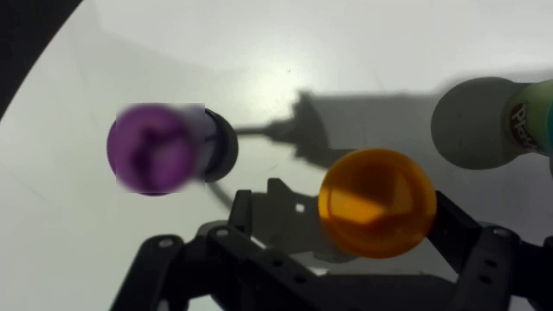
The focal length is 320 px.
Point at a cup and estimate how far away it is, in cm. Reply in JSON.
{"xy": [376, 203], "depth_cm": 14.5}
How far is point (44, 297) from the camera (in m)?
0.25
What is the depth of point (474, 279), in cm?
8.5
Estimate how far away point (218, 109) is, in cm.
20.3
